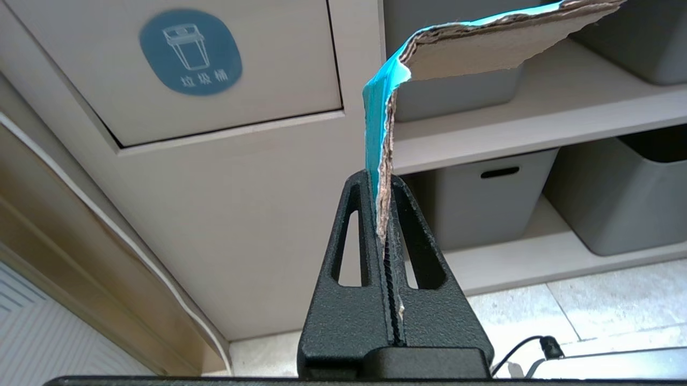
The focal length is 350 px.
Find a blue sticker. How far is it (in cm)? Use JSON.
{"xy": [187, 42], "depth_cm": 36.7}
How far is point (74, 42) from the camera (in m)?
0.353
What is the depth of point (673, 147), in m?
0.787
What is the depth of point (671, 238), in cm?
77.1
